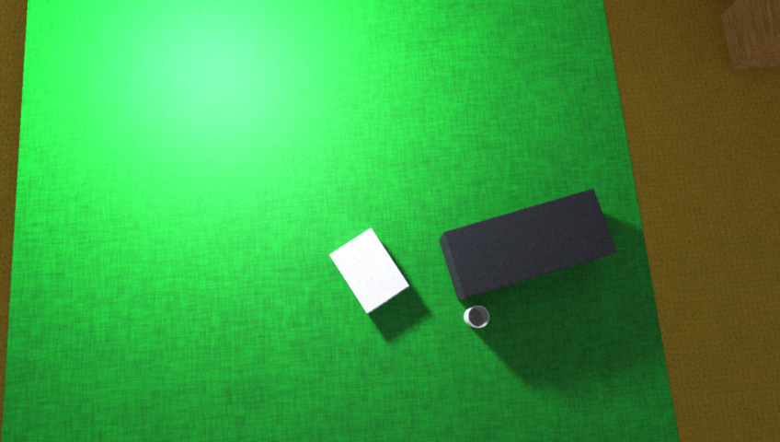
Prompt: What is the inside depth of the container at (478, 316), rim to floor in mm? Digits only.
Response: 47

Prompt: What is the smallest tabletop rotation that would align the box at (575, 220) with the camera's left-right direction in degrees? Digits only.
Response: 16

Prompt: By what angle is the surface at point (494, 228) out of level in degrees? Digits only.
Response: 0

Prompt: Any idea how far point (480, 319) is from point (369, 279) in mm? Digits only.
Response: 176

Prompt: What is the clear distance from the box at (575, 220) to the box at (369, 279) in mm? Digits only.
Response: 65

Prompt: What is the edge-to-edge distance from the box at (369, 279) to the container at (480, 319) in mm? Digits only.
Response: 91

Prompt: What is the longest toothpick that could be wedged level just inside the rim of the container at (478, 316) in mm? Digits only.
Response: 28

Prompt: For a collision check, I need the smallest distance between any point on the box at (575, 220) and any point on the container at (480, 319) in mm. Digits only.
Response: 15

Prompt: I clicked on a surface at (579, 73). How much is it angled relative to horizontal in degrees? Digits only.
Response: 0

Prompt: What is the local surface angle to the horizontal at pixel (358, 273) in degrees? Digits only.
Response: 0

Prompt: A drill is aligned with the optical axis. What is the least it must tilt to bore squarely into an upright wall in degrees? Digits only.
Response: 79

